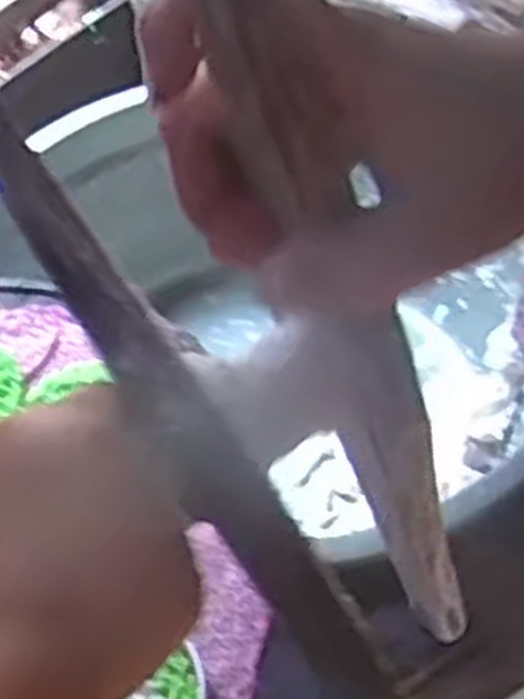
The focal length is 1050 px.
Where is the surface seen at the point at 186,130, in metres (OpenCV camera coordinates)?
(-0.019, -0.054, 0.258)

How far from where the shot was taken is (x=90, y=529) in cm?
26.3

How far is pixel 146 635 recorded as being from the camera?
0.875 ft

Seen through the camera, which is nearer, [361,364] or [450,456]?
[361,364]

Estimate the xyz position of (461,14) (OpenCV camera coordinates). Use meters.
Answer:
(0.178, -0.299, 0.948)

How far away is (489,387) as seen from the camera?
0.726m

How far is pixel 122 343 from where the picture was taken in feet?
0.906

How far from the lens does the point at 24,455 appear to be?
261 mm

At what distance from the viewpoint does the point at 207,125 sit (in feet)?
0.834

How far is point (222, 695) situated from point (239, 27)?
34.0 centimetres

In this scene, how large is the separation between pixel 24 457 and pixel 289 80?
0.113 metres

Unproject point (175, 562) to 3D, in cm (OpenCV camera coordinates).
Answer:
(-2.3, 5.6, 27.6)

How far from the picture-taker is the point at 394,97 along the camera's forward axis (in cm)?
24.3

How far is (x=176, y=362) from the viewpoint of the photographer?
0.272m

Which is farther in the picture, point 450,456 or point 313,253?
point 450,456

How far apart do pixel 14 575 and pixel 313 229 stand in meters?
0.110

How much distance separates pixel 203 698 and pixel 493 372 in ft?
1.120

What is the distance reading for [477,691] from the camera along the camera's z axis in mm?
635

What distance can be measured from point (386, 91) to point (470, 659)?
0.486 m

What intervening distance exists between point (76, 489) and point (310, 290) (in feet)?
0.255
